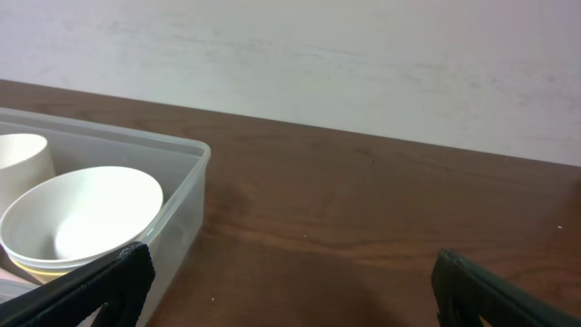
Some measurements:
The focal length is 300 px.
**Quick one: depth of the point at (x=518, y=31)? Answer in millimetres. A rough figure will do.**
The depth is 461 mm.

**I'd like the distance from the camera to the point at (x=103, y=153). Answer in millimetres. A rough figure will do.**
That's 321 mm.

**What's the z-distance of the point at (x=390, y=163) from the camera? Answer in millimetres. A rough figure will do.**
It's 504 mm away.

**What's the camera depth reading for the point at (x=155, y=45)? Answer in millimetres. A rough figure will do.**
Roughly 562 mm.

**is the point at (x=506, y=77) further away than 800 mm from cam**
No

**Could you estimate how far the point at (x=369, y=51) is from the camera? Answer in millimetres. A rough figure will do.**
Roughly 508 mm from the viewpoint.

